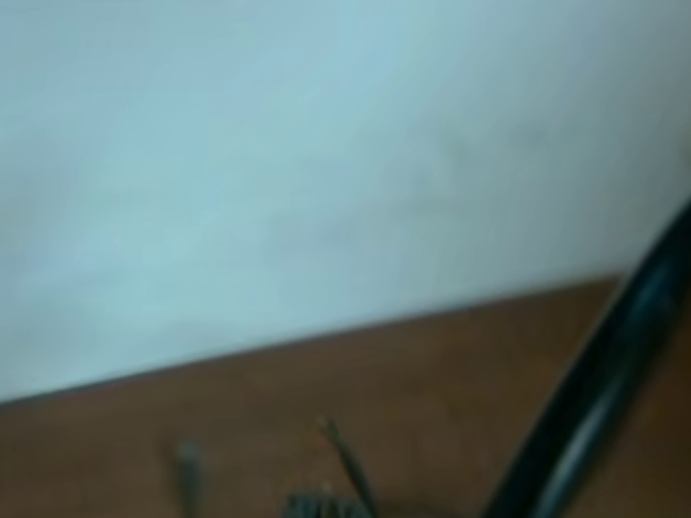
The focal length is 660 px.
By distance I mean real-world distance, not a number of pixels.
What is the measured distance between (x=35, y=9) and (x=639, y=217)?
483 millimetres

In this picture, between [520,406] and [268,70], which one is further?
[520,406]

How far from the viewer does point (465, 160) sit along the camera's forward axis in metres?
0.48

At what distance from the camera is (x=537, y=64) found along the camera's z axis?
0.43 meters

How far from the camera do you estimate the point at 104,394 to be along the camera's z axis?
0.56 metres

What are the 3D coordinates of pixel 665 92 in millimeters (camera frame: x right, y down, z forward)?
(225, -117, 472)

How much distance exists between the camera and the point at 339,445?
517mm

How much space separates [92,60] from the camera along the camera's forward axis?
354 mm

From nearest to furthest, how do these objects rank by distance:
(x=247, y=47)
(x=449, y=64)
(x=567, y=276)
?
(x=247, y=47) → (x=449, y=64) → (x=567, y=276)

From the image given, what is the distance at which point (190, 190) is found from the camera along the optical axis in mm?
440

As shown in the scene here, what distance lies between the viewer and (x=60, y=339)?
51.6 centimetres

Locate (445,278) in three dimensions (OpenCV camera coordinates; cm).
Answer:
(8.6, 1.7, 57.5)

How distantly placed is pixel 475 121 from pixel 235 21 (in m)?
0.18

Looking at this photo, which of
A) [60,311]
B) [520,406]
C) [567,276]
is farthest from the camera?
[567,276]

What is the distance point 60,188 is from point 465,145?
271 millimetres

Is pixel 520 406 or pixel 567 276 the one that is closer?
pixel 520 406

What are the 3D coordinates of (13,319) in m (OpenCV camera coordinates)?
(-0.249, 0.045, 0.487)

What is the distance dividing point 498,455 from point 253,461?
189 mm

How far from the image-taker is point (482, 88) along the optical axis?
1.414ft

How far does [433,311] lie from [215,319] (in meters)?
0.19

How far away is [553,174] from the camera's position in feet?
1.67

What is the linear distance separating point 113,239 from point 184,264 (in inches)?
2.20

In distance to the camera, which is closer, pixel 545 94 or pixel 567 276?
pixel 545 94
